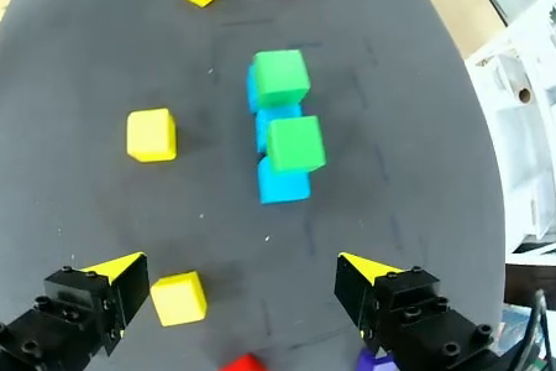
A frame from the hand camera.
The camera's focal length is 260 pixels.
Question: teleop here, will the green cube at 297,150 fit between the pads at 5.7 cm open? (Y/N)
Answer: Y

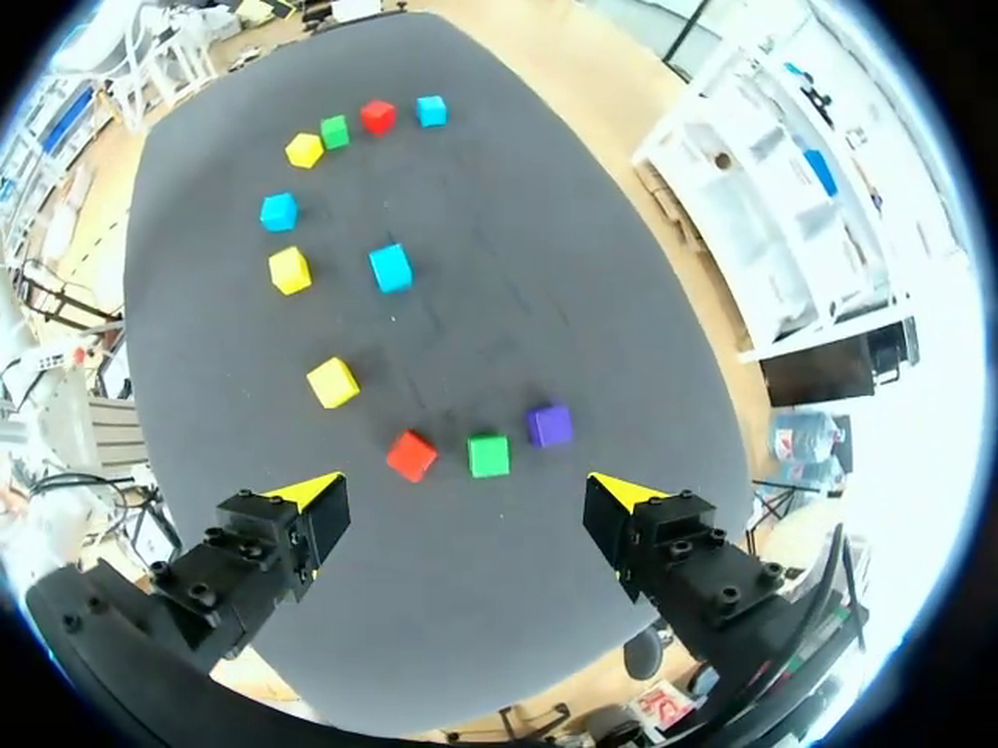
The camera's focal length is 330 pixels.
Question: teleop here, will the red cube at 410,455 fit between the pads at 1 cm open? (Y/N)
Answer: N

